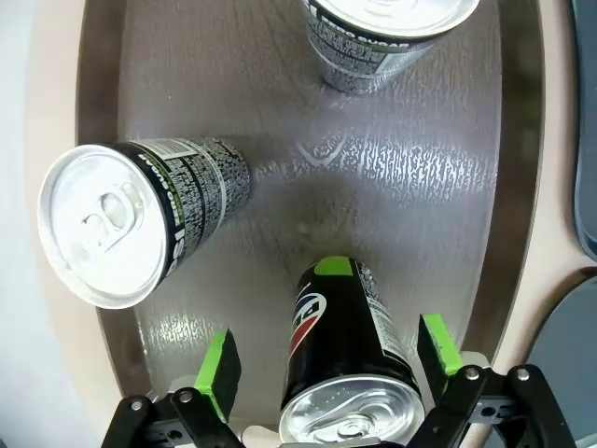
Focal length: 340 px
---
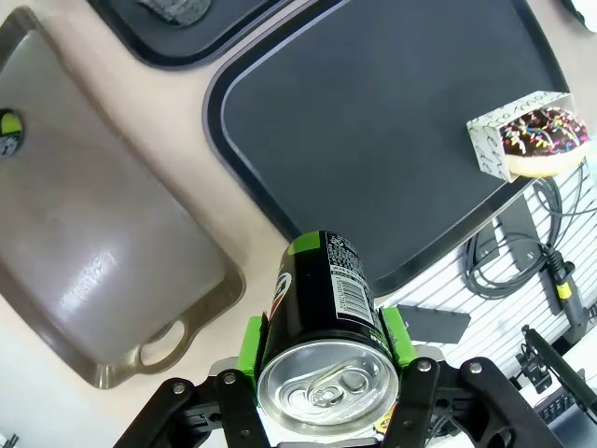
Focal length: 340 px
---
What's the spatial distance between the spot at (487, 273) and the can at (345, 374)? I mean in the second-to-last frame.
Close to 6.2 inches.

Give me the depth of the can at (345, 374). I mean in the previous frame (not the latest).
The camera is 3.9 inches from the can at (345, 374).

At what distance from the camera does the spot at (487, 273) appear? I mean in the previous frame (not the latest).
The depth is 8.1 inches.

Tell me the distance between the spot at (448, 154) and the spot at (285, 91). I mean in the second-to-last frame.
Around 4.1 inches.

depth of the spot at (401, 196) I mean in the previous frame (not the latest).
Its depth is about 7.9 inches.

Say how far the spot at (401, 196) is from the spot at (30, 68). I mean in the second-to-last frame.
That's roughly 11.9 inches.

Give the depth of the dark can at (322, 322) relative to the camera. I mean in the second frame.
Looks like 4.5 inches.

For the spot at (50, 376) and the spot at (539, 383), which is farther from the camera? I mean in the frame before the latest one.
That's the spot at (50, 376).

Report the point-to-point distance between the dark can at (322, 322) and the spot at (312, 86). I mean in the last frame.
Straight line: 8.7 inches.

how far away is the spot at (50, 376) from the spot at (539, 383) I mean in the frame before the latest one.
My estimate is 17.2 inches.

